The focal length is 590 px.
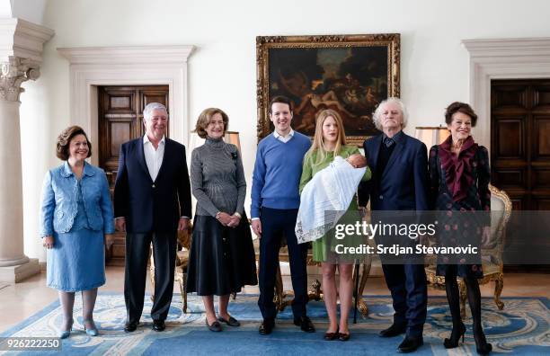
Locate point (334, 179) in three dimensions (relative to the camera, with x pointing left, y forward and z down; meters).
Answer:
(-0.41, 3.98, 0.01)

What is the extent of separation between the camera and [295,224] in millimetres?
4176

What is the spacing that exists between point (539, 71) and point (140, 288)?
479 cm

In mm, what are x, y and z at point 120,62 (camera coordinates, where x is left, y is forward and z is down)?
(1778, 6758, -1333)

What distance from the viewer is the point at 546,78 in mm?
6535

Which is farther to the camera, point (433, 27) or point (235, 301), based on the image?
point (433, 27)

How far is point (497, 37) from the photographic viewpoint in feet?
21.0

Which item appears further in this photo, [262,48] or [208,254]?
[262,48]

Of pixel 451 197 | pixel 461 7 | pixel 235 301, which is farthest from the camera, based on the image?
pixel 461 7

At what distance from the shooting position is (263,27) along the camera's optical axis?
6.63 m

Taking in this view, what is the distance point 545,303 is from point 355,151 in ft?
8.52

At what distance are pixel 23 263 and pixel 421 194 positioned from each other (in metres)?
4.68

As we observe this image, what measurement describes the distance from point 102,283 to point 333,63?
3587mm

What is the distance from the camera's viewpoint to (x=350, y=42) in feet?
21.3

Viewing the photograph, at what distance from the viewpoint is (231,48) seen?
6676 millimetres

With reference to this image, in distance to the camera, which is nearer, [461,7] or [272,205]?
[272,205]

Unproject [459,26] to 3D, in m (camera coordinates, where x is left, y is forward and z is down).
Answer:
(-2.03, 6.43, -1.66)

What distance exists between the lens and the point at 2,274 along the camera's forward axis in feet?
20.6

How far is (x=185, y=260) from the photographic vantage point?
5.23 m

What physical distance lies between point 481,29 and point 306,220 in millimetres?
3660

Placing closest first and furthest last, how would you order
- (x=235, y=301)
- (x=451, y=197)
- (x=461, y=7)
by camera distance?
(x=451, y=197) < (x=235, y=301) < (x=461, y=7)

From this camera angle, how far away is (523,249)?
22.4 ft

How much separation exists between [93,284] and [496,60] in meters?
4.77
